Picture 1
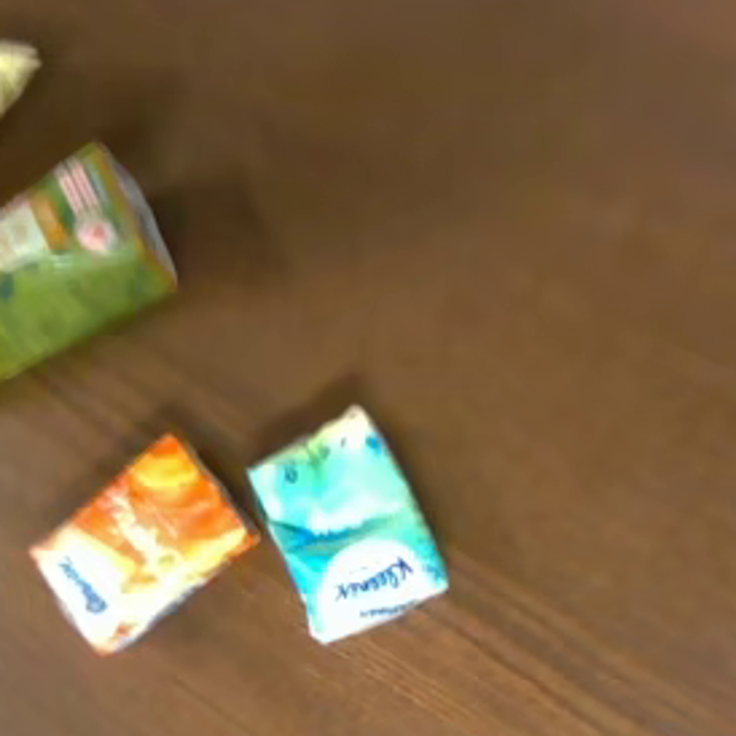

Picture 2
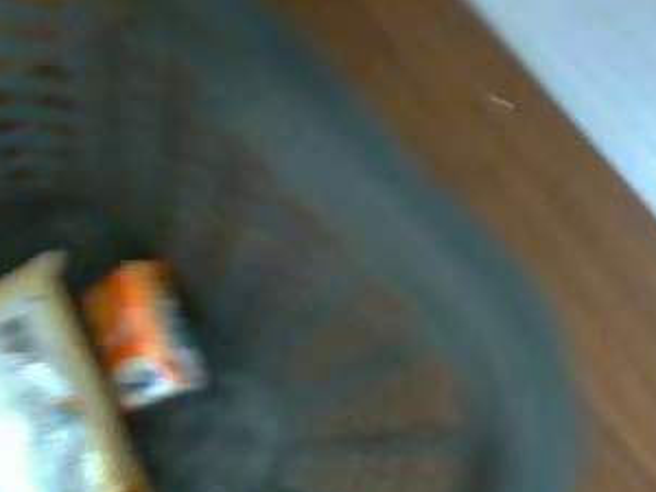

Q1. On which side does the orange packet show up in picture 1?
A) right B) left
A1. B

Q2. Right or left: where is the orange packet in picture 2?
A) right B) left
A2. B

